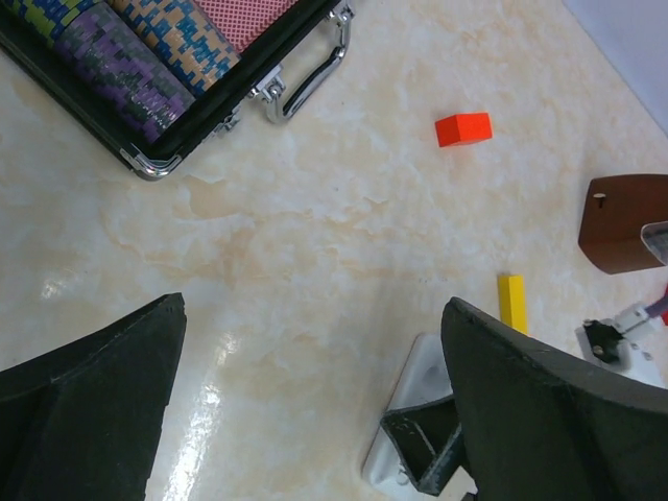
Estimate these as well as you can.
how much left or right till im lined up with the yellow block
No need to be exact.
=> right by 21 centimeters
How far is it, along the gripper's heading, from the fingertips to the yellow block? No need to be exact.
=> 19 centimeters
